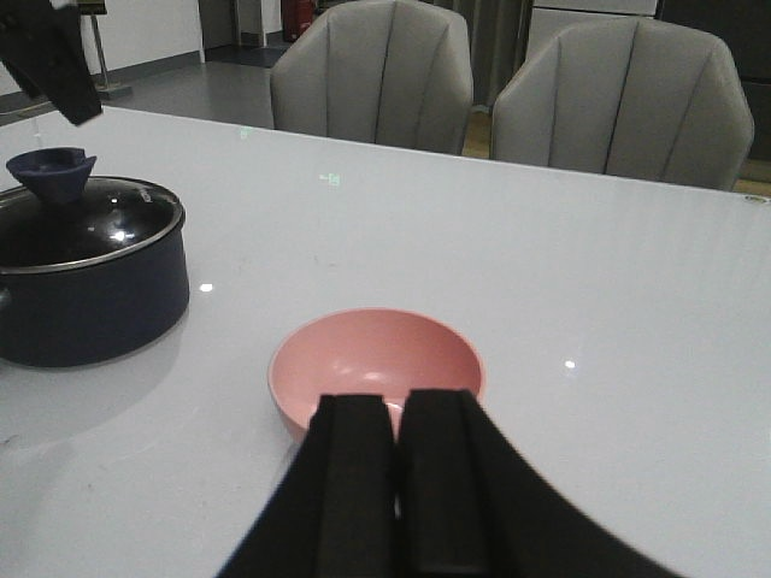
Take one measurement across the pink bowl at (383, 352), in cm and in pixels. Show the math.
True size ≈ 13.2 cm
Edge pixels: (268, 379), (480, 360)
Size in pixels = √((480 - 268)² + (379 - 360)²) = 213 px
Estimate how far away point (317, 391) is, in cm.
40.6
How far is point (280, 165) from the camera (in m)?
0.85
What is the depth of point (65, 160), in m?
0.46
